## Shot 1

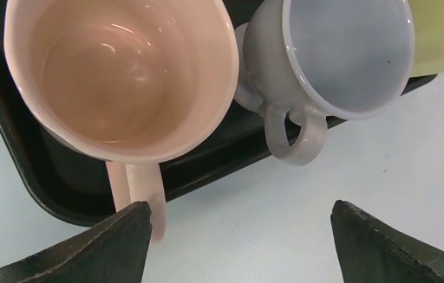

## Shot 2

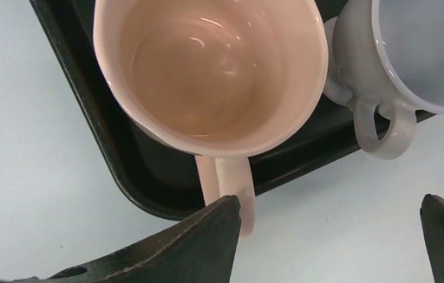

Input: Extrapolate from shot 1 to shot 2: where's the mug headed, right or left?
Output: right
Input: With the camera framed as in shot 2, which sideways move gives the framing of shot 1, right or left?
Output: right
